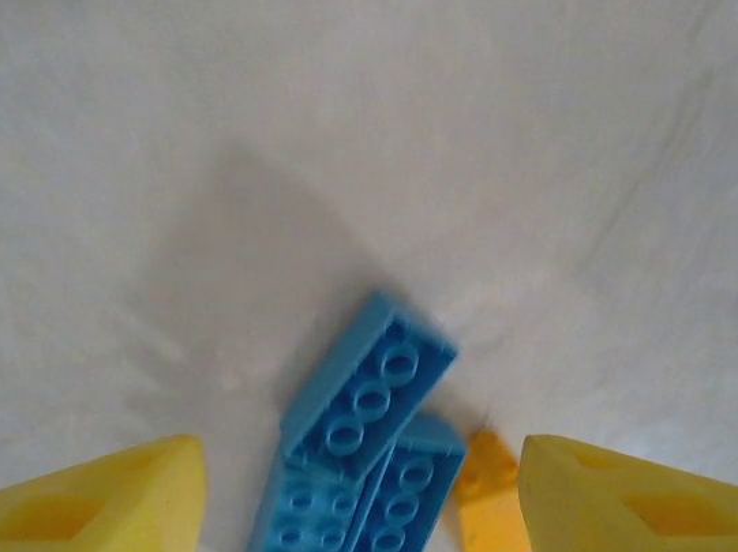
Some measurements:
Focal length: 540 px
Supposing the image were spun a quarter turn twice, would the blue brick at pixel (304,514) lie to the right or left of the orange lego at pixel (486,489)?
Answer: Right.
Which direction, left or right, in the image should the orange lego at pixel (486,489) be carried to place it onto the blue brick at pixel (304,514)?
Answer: Left.
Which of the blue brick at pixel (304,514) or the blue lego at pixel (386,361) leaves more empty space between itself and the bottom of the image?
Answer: The blue lego.
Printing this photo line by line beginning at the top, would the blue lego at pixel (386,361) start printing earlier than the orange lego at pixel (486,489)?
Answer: Yes.
